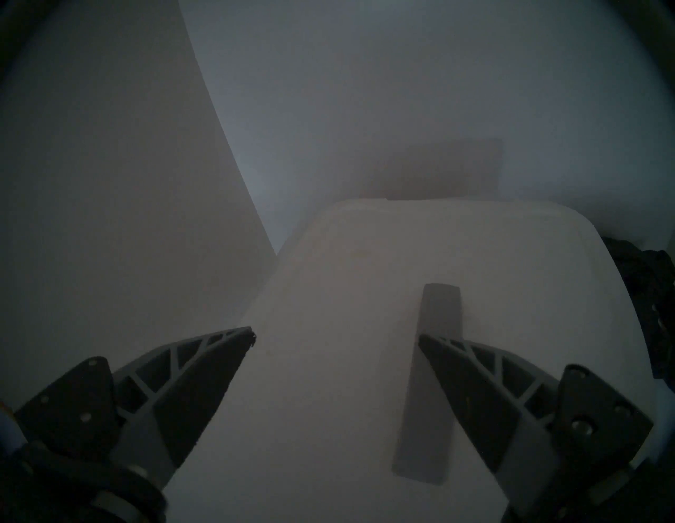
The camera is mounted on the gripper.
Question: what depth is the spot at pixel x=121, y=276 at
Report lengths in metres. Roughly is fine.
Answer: It's 0.28 metres away.

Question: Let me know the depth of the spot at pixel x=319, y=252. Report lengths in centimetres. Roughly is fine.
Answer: 26 centimetres.

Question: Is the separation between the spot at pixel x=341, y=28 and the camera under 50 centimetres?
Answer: Yep.

